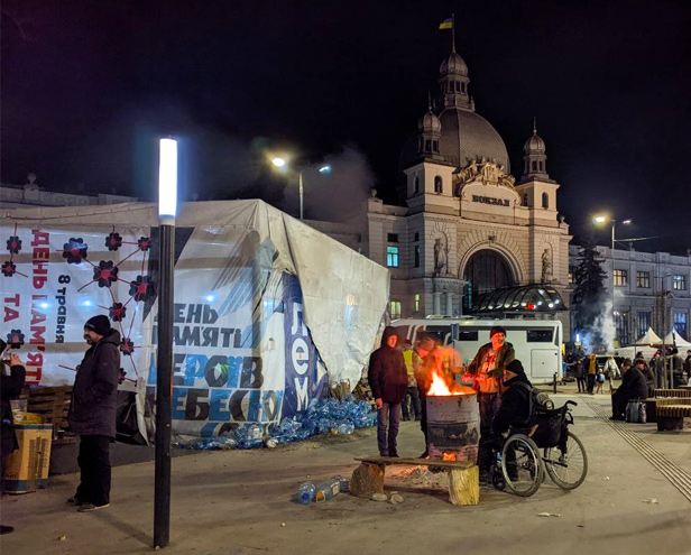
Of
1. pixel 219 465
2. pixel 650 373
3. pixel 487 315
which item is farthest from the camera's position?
pixel 487 315

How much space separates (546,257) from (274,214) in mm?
51229

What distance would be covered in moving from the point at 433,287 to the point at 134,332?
43.4 metres

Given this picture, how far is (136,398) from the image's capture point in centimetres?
1041

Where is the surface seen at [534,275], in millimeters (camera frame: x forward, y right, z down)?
(58312, 17131, -203)

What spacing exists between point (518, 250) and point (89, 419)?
182 feet

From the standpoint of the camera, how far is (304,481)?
8.25 metres

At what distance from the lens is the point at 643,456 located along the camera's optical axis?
34.4 feet

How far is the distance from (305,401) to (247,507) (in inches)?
219

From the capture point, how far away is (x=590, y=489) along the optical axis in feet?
25.9

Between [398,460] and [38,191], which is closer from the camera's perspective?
[398,460]

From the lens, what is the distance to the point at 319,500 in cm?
716

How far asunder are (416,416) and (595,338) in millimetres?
54416

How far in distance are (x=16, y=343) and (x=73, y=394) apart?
13.9 feet

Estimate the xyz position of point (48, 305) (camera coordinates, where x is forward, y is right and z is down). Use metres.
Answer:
(10.56, -4.87, 0.46)

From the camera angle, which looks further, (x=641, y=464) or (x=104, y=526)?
(x=641, y=464)

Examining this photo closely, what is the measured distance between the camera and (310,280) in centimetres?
1257

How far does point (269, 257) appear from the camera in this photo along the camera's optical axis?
11.1 metres

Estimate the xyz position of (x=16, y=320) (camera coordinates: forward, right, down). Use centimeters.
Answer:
(1050, -537, 70)

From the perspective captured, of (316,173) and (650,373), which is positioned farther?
(316,173)

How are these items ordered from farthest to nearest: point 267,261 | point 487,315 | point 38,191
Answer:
point 487,315
point 38,191
point 267,261

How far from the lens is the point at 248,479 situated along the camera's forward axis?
834cm

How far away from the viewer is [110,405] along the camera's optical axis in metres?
6.87
